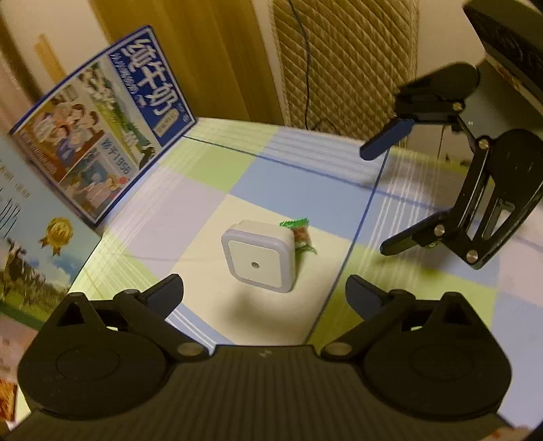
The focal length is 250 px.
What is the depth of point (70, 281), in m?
0.303
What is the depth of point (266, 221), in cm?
29.6
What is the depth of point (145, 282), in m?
0.283
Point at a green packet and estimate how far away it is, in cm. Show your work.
Position in the image: (302, 241)
Opposite edges: (293, 220), (301, 251)
Apparent size = √((301 - 293)² + (251 - 220)²) = 32 px
Actual size ≈ 3.5 cm
Distance = focal length × actual size / apparent size = 250 × 3.5 / 32 = 27.3 cm
